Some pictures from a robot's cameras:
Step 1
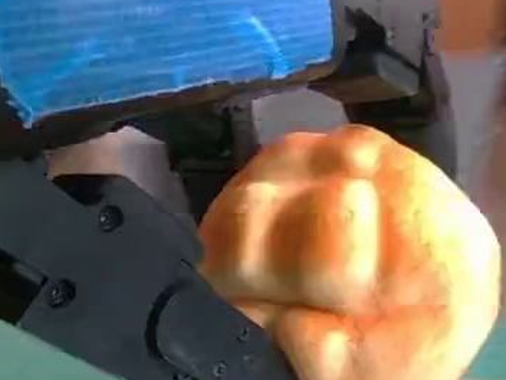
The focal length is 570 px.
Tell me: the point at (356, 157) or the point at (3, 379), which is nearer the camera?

the point at (356, 157)

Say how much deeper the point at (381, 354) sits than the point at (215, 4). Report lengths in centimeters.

about 4.4 centimeters

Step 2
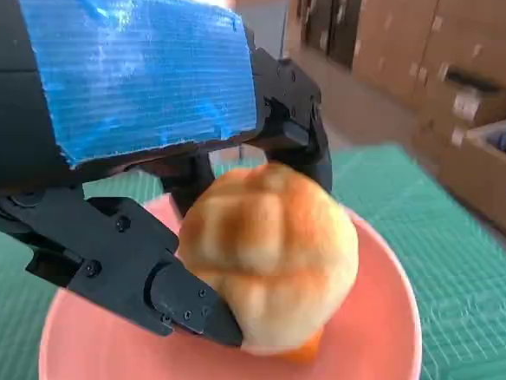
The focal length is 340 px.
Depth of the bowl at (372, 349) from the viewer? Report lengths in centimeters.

about 19.0 centimeters

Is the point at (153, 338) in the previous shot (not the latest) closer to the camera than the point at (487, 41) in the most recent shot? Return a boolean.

true

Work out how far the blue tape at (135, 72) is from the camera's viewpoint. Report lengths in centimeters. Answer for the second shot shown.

about 6.3 centimeters

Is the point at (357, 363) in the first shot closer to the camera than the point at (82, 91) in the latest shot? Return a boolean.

false

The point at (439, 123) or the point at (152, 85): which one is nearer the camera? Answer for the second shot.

the point at (152, 85)

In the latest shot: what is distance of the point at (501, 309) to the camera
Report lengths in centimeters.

about 28.1 centimeters

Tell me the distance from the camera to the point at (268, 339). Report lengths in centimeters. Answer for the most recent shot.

about 10.8 centimeters

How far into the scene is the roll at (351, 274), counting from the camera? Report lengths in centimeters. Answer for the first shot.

about 11.6 centimeters

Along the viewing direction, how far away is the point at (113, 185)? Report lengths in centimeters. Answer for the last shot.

about 43.8 centimeters

